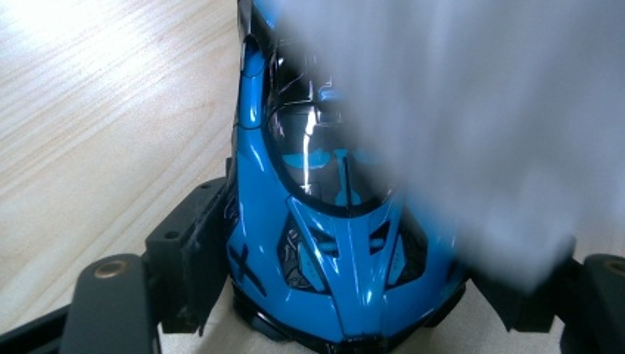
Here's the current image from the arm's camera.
the spot at (559, 304) distance from lens (mm):
63
depth at the spot at (80, 149) (mm):
123
measured distance the spot at (342, 320) to the spot at (559, 304) (mm):
43
additional distance the spot at (218, 105) beyond the spot at (292, 68) (mm):
47
